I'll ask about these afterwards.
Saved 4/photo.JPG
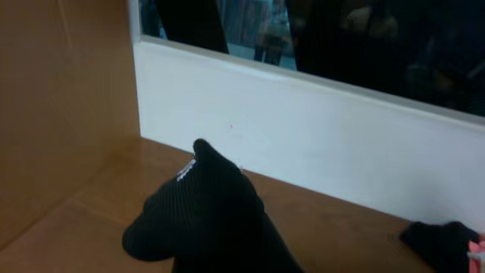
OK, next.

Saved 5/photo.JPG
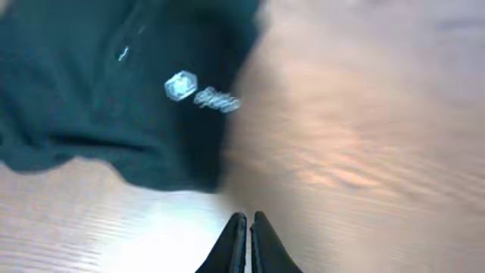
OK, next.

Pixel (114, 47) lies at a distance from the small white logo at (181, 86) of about seven centimetres.
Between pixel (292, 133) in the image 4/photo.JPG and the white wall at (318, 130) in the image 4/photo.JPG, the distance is eight centimetres.
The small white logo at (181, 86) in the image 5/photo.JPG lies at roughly twenty-four centimetres from the camera.
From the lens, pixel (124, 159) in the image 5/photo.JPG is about twenty-four centimetres away.
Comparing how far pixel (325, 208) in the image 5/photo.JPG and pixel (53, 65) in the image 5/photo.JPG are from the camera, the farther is pixel (325, 208) in the image 5/photo.JPG.
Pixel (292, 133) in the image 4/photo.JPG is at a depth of seventy-eight centimetres.
